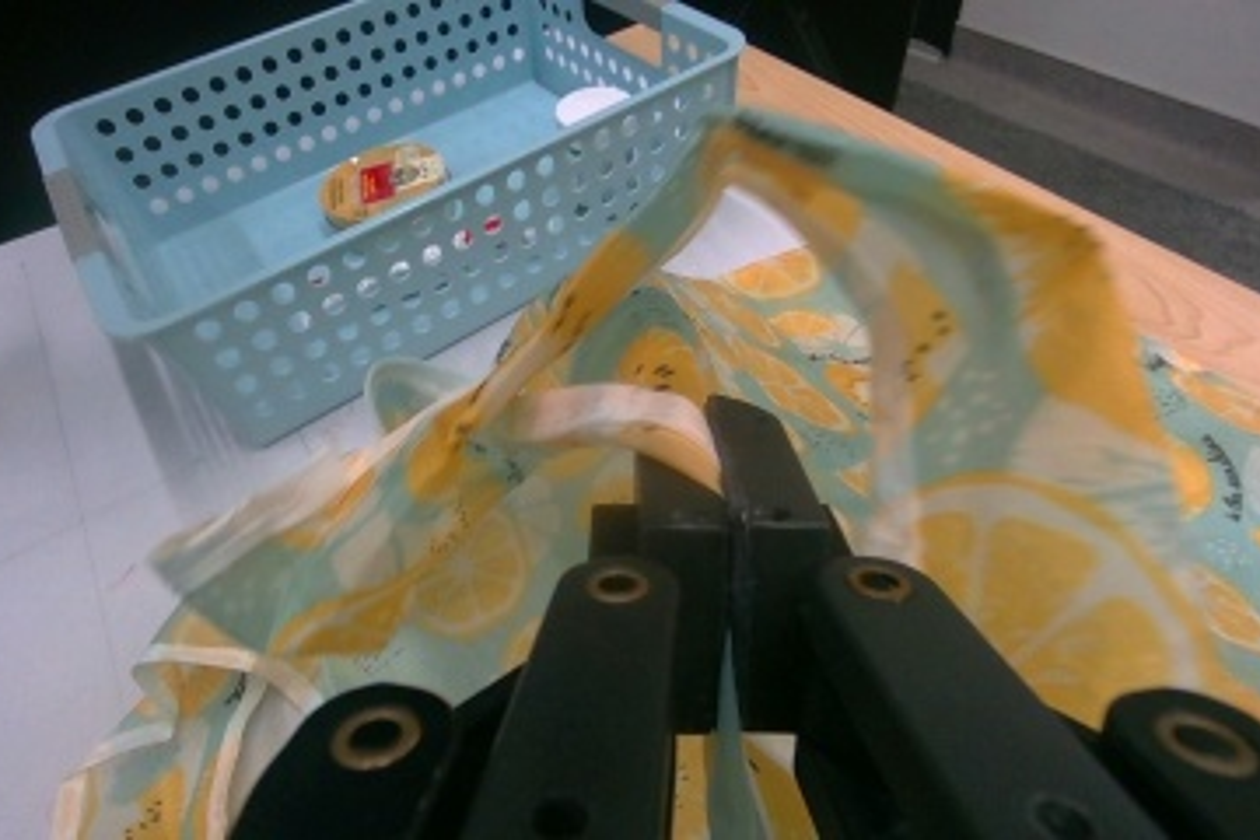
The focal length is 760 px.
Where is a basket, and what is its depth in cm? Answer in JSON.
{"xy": [271, 299], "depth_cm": 28.4}
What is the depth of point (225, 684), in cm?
24.9
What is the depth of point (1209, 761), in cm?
5.4
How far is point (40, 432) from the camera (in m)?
0.352
